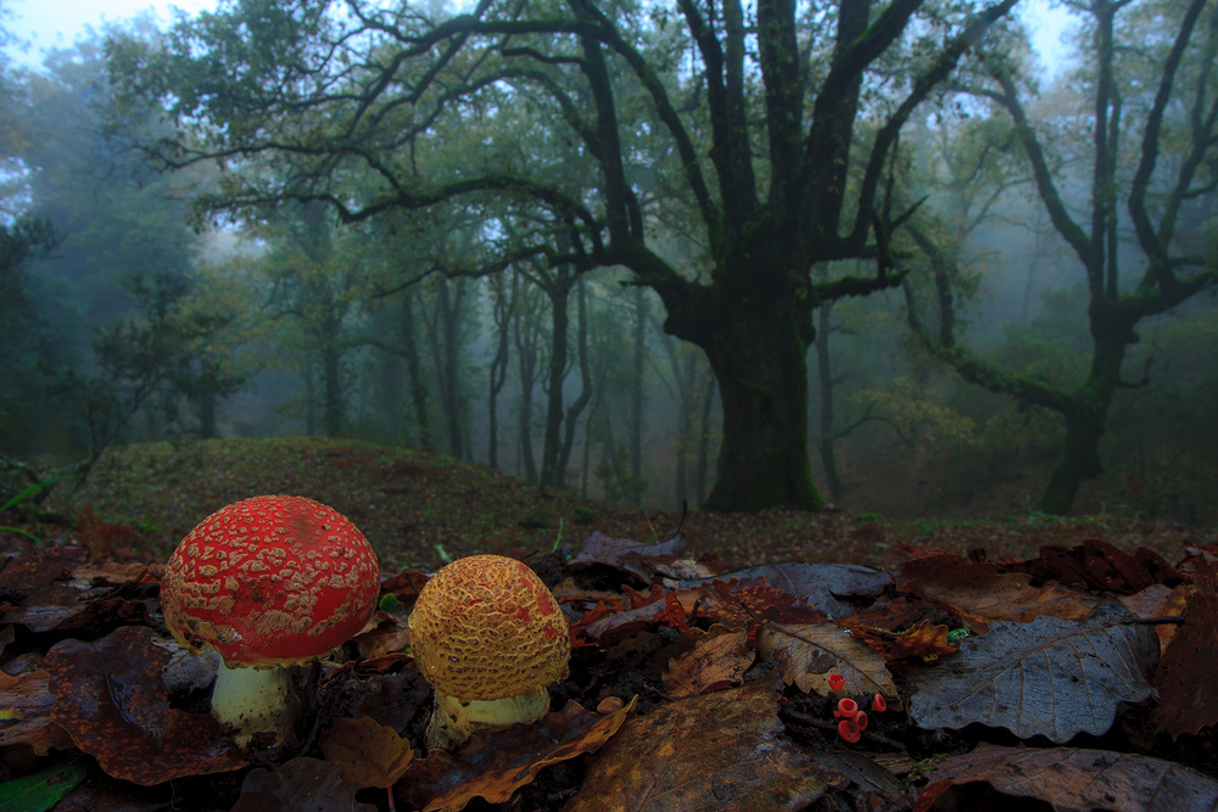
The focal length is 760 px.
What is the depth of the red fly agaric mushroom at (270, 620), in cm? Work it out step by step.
Edges: (345, 518), (212, 714)
Actual size ≈ 7.5 cm
Size in pixels = √((345 - 212)² + (714 - 518)²) = 237 px
Depth = focal length × actual size / size in pixels = 760 × 7.5 / 237 = 24.1 cm
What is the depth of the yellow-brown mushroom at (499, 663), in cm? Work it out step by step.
Edges: (465, 557), (465, 741)
Actual size ≈ 5.9 cm
Size in pixels = 741 - 557 = 184 px
Depth = focal length × actual size / size in pixels = 760 × 5.9 / 184 = 24.4 cm
